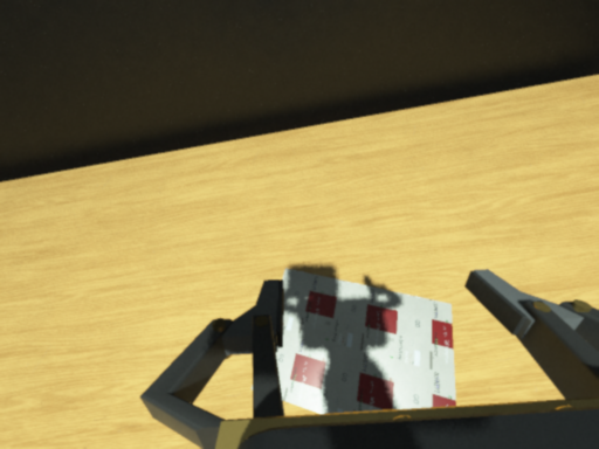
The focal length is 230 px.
What's the z-distance of the book located at (363, 347) from the camera?
Answer:
~0.301 m
The surface at (325, 80) closer than the surface at (172, 256)? True or false?
Answer:
false
Let me know the depth of the surface at (589, 234).
Answer:
~0.355 m
At what distance from the camera does the surface at (325, 410) appear?
Answer:
~0.275 m
the surface at (85, 75) further from lens than the surface at (66, 126)
True or false?
Answer:
false
